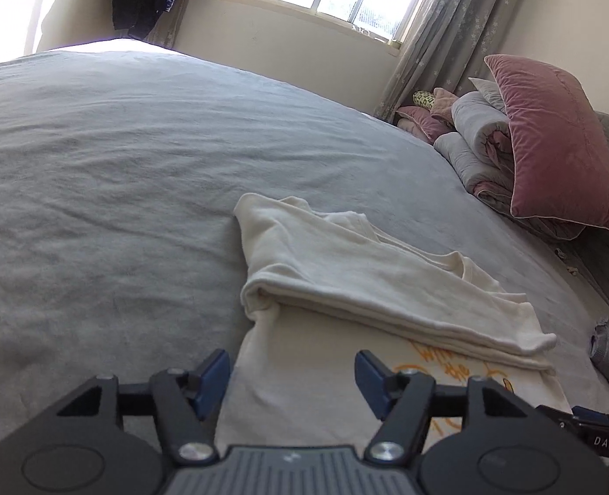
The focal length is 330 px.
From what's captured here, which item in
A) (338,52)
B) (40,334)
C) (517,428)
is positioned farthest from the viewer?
(338,52)

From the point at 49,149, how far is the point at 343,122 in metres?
0.781

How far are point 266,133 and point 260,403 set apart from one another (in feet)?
1.546

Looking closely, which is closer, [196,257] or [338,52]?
[196,257]

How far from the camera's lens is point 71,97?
0.410m

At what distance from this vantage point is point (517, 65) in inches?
31.37

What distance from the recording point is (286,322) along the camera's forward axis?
20.2cm

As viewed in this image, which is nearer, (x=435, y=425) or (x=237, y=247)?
(x=435, y=425)

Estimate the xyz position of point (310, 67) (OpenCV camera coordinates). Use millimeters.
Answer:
(53, -1332, 2154)

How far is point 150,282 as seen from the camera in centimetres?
18.5

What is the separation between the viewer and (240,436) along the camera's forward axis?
13.1cm

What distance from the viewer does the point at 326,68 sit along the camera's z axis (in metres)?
2.156

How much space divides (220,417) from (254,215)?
0.157m

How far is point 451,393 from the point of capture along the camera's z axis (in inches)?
3.57

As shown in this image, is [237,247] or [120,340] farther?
[237,247]

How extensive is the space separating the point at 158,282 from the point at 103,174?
152 millimetres

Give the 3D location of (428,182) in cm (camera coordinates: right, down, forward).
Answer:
(29.4, -15.8, 72.7)

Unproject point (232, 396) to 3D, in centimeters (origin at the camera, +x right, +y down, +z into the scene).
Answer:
(-3.6, 7.4, 14.8)

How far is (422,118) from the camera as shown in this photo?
1.781 m

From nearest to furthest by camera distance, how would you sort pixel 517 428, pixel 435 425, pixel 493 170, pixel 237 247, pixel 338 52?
1. pixel 517 428
2. pixel 435 425
3. pixel 237 247
4. pixel 493 170
5. pixel 338 52

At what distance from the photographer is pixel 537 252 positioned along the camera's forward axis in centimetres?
69.2

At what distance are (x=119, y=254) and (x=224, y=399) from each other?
0.120 m

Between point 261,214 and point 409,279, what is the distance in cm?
14.3
